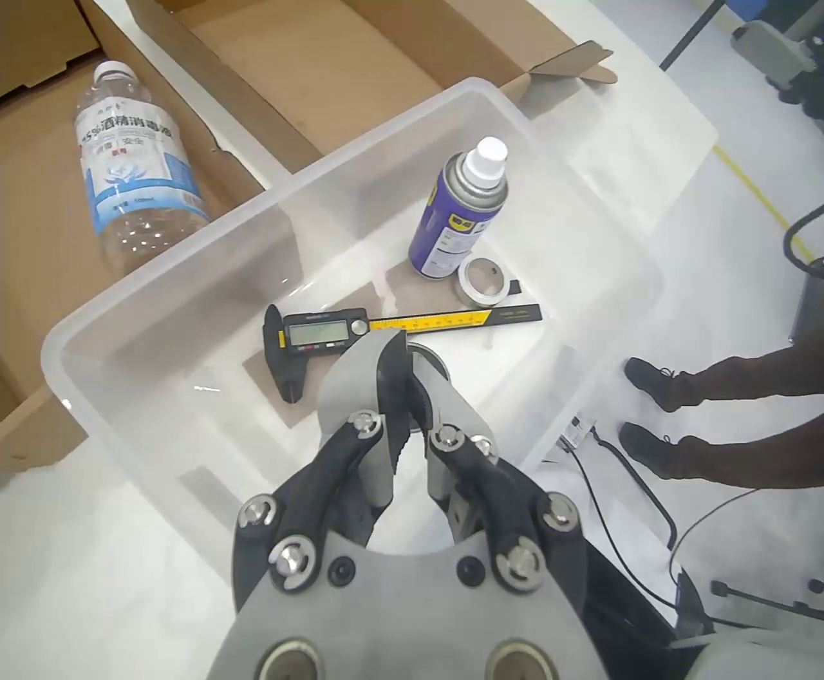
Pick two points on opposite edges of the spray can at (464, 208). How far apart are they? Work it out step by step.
Physical size ≈ 4.1 cm
Endpoints: (431, 192), (489, 221)
Size in pixels = √((489 − 431)² + (221 − 192)²) = 65 px
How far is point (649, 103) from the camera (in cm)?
41.6
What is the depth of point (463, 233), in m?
0.202
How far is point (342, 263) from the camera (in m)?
0.255
